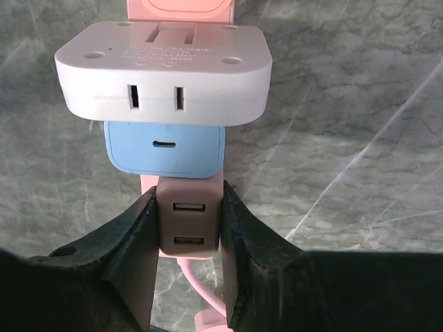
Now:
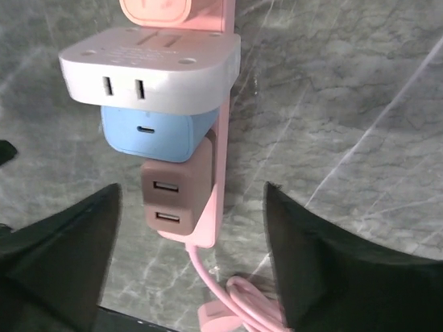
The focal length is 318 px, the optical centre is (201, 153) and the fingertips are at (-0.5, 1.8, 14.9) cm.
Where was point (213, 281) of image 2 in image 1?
[207, 289]
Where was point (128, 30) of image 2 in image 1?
[121, 23]
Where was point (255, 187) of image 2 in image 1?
[255, 191]
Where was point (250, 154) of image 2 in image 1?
[249, 156]
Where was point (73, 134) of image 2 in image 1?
[63, 132]
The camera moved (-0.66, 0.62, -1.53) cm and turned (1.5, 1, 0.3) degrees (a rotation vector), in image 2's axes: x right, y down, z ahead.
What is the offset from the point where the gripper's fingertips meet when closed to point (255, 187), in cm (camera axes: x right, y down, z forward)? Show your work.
In image 1: (255, 191)
Lens distortion: small
With the camera's turn undone = (255, 191) rotated by (-1.5, -1, -0.3) degrees = (250, 199)
Disparity in y = 199 − 187 = 12 px
Pixels from centre = 199 − 153 = 46 px
Depth = (focal length × move down − pixels from centre × move ahead) ÷ disparity = (318 × 0.62 − 46 × (-1.53)) ÷ 12 = (197.16 − (-70.38)) ÷ 12 = 267.54 ÷ 12 = 22.3 cm
Right of the camera = (x − centre x) × depth ÷ focal length = (255 − 201) × 22.3 ÷ 318 = 3.8 cm
Down from the camera = (y − centre y) × depth ÷ focal length = (187 − 153) × 22.3 ÷ 318 = 2.4 cm
Offset = (right, down, depth) − fingertips = (3.8, 2.4, 22.3) − (-0.5, 1.8, 14.9) = (4.3, 0.6, 7.4) cm
Is that point where the fingertips would close? no
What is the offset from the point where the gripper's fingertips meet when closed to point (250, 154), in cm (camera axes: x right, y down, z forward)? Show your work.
In image 1: (249, 156)
Lens distortion: small
With the camera's turn undone = (249, 156) rotated by (-1.5, -1, -0.3) degrees = (243, 164)
Disparity in y = 164 − 154 = 10 px
Pixels from centre = 164 − 153 = 11 px
Depth = (focal length × move down − pixels from centre × move ahead) ÷ disparity = (318 × 0.62 − 11 × (-1.53)) ÷ 10 = (197.16 − (-16.83)) ÷ 10 = 213.99 ÷ 10 = 21.4 cm
Right of the camera = (x − centre x) × depth ÷ focal length = (250 − 201) × 21.4 ÷ 318 = 3.3 cm
Down from the camera = (y − centre y) × depth ÷ focal length = (154 − 153) × 21.4 ÷ 318 = 0.1 cm
Offset = (right, down, depth) − fingertips = (3.3, 0.1, 21.4) − (-0.5, 1.8, 14.9) = (3.8, -1.7, 6.5) cm
Is that point where the fingertips would close? no
